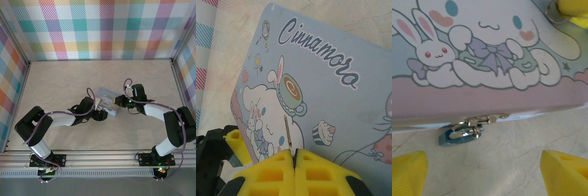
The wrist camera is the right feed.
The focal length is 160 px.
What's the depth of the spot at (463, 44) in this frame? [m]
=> 0.065 m
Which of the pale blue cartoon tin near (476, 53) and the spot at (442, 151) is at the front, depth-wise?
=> the pale blue cartoon tin near (476, 53)
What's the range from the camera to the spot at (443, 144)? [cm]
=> 11.4 cm
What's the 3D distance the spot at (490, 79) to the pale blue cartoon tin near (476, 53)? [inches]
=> 0.5 in
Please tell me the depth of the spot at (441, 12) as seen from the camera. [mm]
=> 63 mm
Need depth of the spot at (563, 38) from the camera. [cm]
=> 9.8 cm
